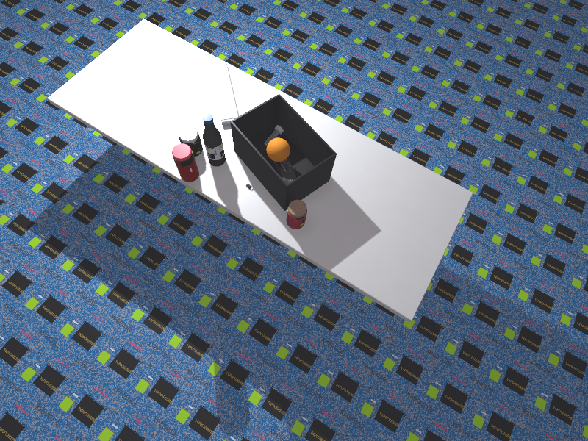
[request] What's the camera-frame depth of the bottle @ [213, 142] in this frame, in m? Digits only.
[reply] 1.22
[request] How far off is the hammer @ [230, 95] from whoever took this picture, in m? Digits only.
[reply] 1.45
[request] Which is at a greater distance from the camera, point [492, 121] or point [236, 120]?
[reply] point [492, 121]
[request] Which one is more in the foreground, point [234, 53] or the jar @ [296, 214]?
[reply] jar @ [296, 214]
